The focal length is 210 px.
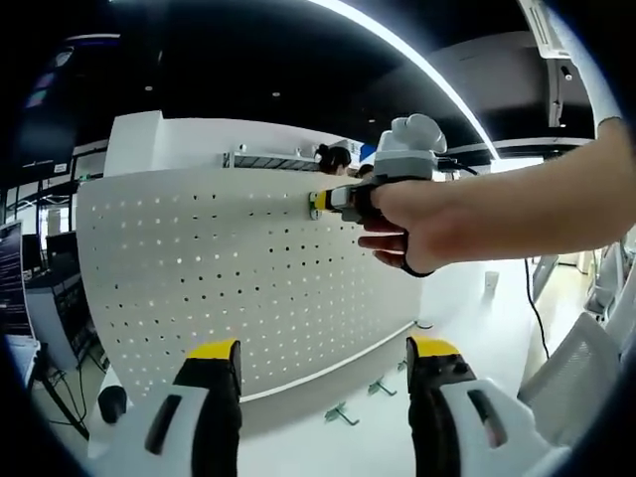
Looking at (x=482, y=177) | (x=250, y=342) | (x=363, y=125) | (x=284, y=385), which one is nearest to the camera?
(x=482, y=177)

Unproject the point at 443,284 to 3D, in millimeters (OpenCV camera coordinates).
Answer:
(554, 191, 825)

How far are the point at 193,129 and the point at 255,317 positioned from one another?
291.1 centimetres

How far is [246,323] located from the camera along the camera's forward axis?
10.86 inches

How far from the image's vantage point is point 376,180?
202 millimetres

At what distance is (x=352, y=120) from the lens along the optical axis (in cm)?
296.9

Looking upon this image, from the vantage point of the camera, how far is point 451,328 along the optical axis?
467mm

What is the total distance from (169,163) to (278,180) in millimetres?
2690

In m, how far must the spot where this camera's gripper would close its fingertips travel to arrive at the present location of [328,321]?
0.252

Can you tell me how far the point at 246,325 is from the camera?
27.5 cm

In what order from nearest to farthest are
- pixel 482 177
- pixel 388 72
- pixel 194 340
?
1. pixel 482 177
2. pixel 194 340
3. pixel 388 72

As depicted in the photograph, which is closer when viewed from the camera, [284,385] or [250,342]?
[250,342]

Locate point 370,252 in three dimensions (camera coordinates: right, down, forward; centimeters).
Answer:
(9.5, 2.0, 40.2)

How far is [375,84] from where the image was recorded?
2.145 meters

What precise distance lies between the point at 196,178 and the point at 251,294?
0.572ft

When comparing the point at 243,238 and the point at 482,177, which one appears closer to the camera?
the point at 482,177

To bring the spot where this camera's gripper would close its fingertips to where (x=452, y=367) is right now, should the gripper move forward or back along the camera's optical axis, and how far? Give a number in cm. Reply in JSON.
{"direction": "back", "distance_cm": 5.9}

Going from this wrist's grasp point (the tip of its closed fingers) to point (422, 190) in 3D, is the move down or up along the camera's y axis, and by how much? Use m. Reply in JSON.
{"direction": "up", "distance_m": 0.091}

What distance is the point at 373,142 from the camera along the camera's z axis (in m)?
3.680

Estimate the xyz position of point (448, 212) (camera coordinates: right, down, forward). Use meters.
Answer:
(0.088, -0.021, 0.125)

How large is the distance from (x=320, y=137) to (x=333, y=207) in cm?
333.9

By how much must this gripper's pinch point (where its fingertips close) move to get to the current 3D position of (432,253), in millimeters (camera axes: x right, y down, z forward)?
(86, -42, 18)

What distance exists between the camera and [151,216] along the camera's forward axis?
0.638 ft

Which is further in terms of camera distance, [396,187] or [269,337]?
[269,337]

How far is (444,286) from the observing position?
796 mm

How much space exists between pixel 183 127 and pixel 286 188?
2.866 metres

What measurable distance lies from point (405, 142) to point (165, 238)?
29.3cm
